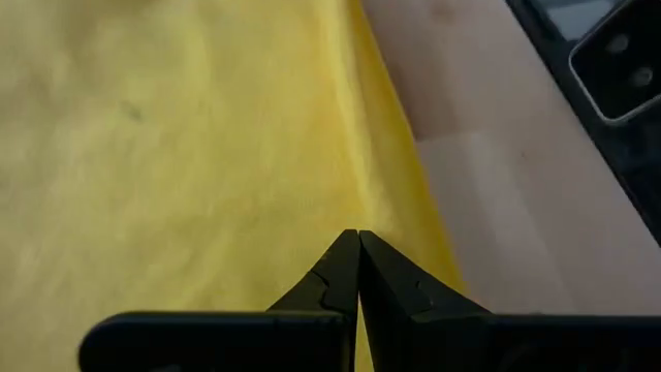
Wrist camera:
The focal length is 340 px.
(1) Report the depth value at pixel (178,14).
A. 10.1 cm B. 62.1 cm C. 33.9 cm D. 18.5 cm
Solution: D. 18.5 cm
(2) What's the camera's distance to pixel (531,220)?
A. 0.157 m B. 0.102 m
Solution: A. 0.157 m
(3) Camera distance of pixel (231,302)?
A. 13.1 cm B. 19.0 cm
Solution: A. 13.1 cm
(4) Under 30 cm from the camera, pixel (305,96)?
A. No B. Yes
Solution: B. Yes
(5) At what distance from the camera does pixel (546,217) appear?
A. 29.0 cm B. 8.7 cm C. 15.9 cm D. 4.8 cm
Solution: C. 15.9 cm
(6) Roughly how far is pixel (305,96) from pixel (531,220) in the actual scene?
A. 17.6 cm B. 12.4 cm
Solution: B. 12.4 cm
